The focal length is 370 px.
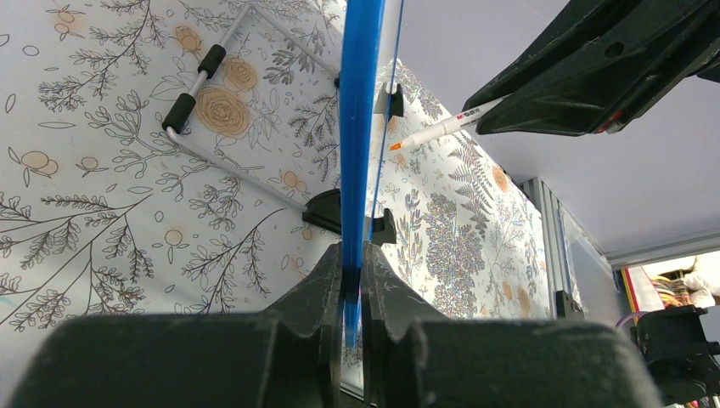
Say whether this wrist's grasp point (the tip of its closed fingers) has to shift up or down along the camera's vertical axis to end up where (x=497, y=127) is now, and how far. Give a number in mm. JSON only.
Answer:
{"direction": "up", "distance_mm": 68}

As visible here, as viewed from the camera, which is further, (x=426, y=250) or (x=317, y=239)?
(x=426, y=250)

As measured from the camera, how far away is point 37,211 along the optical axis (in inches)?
6.39

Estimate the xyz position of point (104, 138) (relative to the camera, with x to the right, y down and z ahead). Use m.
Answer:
(-0.136, -0.036, 0.191)

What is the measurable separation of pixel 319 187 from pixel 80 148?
5.86 inches

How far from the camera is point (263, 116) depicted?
0.880 ft

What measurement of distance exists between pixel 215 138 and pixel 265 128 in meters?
0.041

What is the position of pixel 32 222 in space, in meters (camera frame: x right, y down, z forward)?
(-0.146, 0.006, 0.160)

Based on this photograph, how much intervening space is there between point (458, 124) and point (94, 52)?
0.213 meters

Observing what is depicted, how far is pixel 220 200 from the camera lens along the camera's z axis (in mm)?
224

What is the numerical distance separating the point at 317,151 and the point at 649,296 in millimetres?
889

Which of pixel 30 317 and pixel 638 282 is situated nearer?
pixel 30 317

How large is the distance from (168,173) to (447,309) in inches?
10.26

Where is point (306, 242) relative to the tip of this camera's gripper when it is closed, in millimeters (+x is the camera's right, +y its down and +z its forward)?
(-36, 6, 107)

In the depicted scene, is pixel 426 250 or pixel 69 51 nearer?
pixel 69 51

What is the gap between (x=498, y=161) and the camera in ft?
2.080

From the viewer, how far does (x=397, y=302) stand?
0.282 ft

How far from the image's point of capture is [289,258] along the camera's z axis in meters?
0.243

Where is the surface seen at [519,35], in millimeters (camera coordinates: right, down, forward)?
(201, -220, 462)

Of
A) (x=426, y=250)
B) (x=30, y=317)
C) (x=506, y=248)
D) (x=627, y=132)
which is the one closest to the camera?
(x=30, y=317)

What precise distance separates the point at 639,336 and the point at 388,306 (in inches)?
18.99

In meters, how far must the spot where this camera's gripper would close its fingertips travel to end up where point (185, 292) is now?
0.104

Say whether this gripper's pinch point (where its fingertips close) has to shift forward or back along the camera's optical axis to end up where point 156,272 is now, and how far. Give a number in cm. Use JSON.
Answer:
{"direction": "forward", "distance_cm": 3.7}

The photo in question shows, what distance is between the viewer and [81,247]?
6.64 inches

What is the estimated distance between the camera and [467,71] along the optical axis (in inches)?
19.84

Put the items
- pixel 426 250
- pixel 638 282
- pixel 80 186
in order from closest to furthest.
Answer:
1. pixel 80 186
2. pixel 426 250
3. pixel 638 282

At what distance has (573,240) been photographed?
2.152ft
